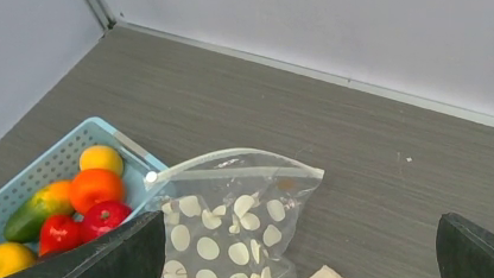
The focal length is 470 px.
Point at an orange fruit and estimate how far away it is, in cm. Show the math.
Position in the image: (96, 184)
Endpoints: (70, 197), (120, 179)
Size in pixels = √((120 − 70)² + (197 − 179)²) = 53 px
True size ≈ 7.5 cm
Depth = focal length × true size ÷ size in pixels = 470 × 7.5 ÷ 53 = 66.5 cm
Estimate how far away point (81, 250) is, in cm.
10.9
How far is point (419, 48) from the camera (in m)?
0.715
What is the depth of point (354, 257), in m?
0.634
